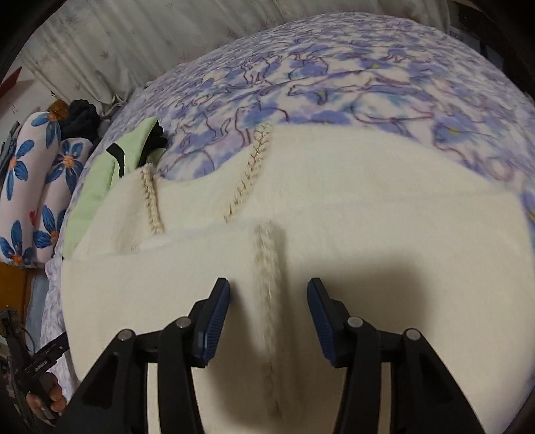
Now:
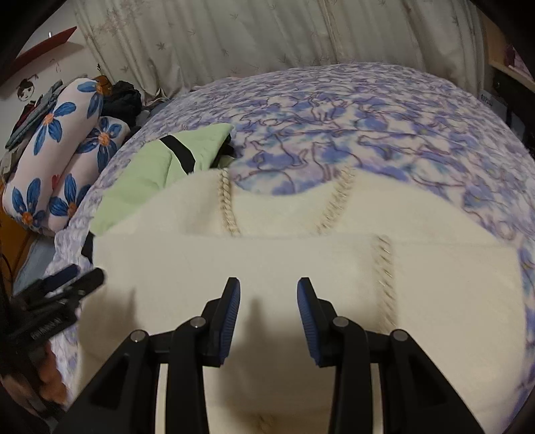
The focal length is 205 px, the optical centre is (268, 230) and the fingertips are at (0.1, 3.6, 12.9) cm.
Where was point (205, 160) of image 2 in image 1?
[132, 161]
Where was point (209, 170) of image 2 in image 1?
[135, 170]
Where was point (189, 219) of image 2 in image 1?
[119, 226]
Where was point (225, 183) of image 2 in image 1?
[147, 180]
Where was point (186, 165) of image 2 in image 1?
[121, 170]
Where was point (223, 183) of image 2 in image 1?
[145, 180]
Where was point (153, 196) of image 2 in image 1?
[98, 209]
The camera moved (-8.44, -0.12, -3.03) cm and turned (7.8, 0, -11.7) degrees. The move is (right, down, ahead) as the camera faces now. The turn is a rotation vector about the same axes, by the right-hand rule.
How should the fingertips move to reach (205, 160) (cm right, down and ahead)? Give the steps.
Match in image 1: (132, 161)
Lens distortion: too large to triangulate
Depth ≈ 28.5 cm
Right of the camera ≈ -9.5 cm
Down from the camera ≈ -10.5 cm
Offset = (right, down, depth) - fingertips = (-9.5, -10.5, 28.5) - (0.1, 3.6, 12.9) = (-9.6, -14.1, 15.6) cm
Between the fingers? no
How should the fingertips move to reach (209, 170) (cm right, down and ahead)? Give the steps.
Match in image 1: (135, 170)
Lens distortion: too large to triangulate
Depth ≈ 27.6 cm
Right of the camera ≈ -8.4 cm
Down from the camera ≈ -8.6 cm
Offset = (right, down, depth) - fingertips = (-8.4, -8.6, 27.6) - (0.1, 3.6, 12.9) = (-8.5, -12.2, 14.7) cm
Between the fingers? no
